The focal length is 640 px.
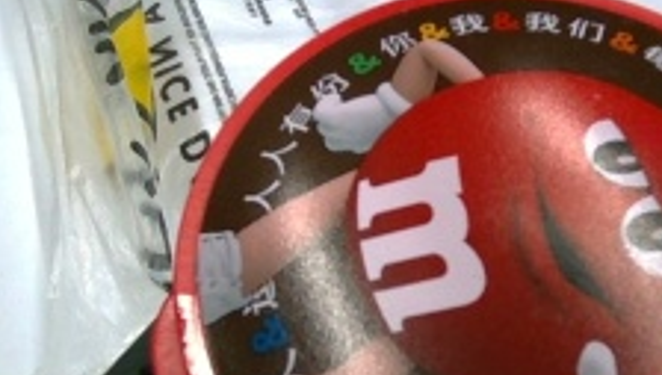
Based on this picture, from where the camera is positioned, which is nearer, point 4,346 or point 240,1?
point 4,346

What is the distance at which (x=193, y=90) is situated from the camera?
0.322 meters

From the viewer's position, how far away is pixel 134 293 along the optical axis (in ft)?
0.718

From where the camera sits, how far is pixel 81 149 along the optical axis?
24.3 centimetres

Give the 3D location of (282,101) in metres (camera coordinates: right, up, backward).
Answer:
(-0.004, 0.008, -0.063)

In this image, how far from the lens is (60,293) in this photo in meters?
0.224

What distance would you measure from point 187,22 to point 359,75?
30.1 cm

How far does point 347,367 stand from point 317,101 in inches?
1.00

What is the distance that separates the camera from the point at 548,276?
0.160 ft

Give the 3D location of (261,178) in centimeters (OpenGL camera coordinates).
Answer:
(-0.6, 0.1, -5.8)

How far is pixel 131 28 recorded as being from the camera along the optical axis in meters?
0.318

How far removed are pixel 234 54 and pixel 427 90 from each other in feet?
0.936

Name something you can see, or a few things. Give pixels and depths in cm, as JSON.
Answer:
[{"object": "red-lidded candy tub", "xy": [527, 284], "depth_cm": 4.9}]

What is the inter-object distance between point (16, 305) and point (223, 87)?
0.428 feet

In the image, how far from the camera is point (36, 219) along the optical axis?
0.288 m

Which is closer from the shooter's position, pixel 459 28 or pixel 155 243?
pixel 459 28

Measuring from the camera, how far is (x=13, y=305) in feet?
0.878

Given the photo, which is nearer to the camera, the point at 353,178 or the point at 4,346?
the point at 353,178
